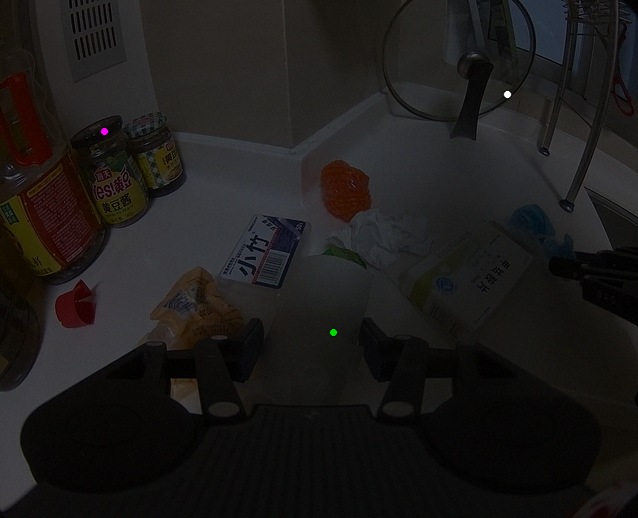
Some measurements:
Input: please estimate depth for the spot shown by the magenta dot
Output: 23.1 centimeters
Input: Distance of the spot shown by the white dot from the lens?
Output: 46.2 centimeters
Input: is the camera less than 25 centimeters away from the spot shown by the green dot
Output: yes
